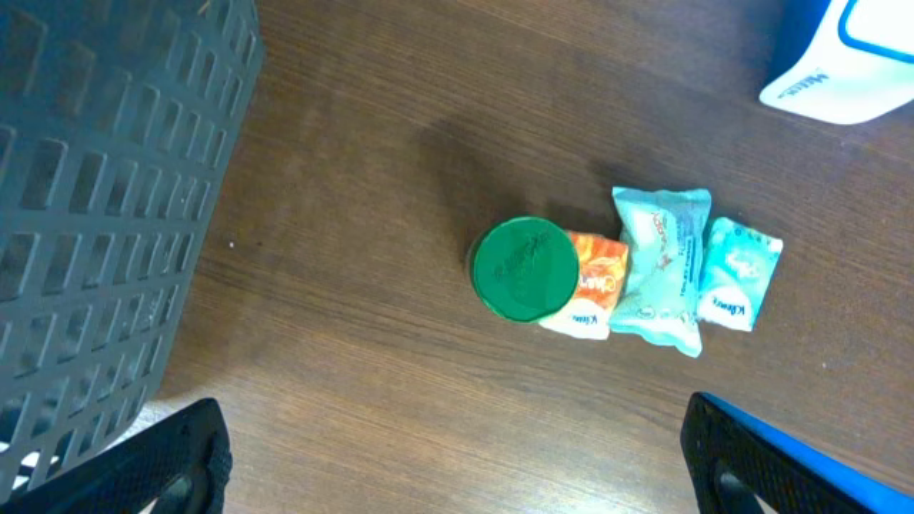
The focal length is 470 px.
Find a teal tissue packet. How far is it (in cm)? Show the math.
Pixel: (744, 250)
Edges: (716, 321), (750, 228)
Size in the image = sqrt((750 - 716)**2 + (321 - 228)**2) = 99 px
Physical size ~ 7.3 cm
Depth = focal length * physical size / size in the image = 470 * 7.3 / 99 = 34.7 cm
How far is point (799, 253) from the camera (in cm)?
37.7
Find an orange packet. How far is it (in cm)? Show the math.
Pixel: (579, 321)
Edges: (572, 336), (601, 238)
Size in the image = sqrt((601 - 572)**2 + (336 - 238)**2) = 102 px
Physical size ~ 7.6 cm
Depth = focal length * physical size / size in the image = 470 * 7.6 / 102 = 35.0 cm
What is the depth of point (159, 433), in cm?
7.8
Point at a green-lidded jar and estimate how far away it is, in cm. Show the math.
Pixel: (521, 261)
Edges: (477, 293), (573, 246)
Size in the image = sqrt((573 - 477)**2 + (293 - 246)**2) = 107 px
Physical size ~ 6.6 cm
Depth = focal length * physical size / size in the image = 470 * 6.6 / 107 = 29.0 cm
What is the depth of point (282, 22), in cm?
35.9
